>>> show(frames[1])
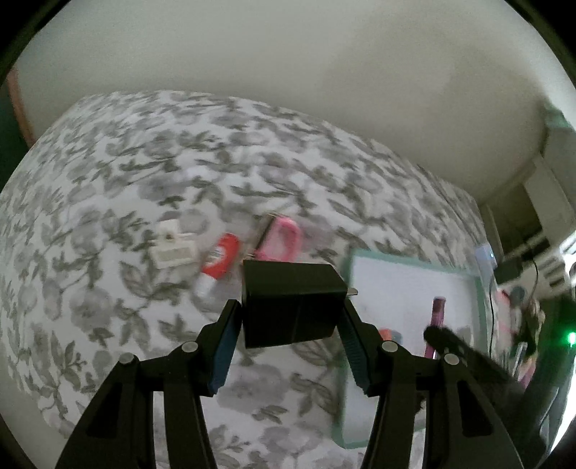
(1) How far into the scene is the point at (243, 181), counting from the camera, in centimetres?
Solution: 30.0 cm.
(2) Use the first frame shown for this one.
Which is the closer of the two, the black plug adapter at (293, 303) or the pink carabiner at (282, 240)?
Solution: The black plug adapter.
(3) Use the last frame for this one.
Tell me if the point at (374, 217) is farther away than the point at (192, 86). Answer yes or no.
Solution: No.
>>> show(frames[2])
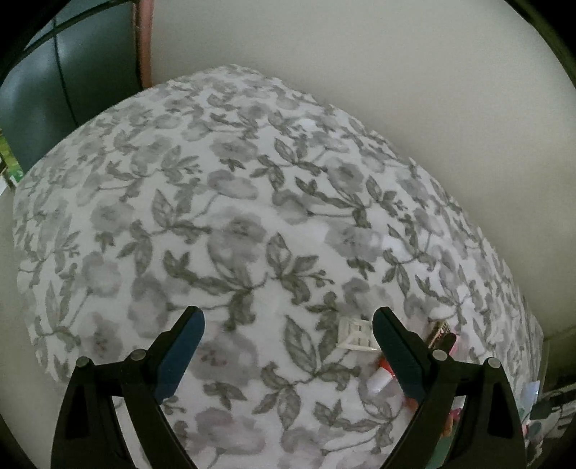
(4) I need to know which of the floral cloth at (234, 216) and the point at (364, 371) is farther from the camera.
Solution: The floral cloth at (234, 216).
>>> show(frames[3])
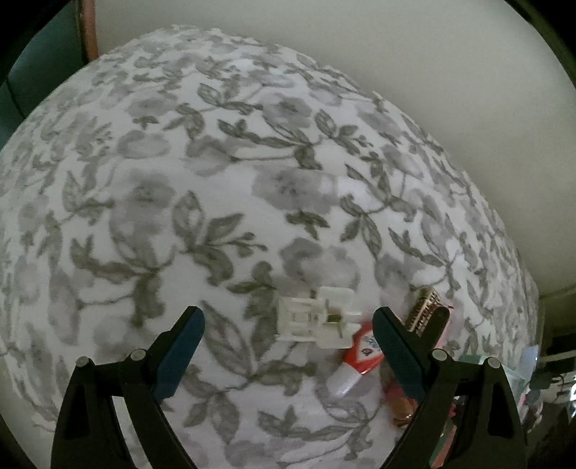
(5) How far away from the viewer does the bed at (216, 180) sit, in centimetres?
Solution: 17.2 cm.
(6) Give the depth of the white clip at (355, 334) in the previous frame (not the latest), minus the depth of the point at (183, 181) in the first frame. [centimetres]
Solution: -7.1 cm.
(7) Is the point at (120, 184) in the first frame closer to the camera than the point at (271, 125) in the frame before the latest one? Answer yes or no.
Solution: Yes.
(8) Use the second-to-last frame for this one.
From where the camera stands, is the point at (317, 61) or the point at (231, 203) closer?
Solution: The point at (231, 203).
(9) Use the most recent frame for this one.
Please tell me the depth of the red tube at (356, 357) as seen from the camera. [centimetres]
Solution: 14.2 cm.
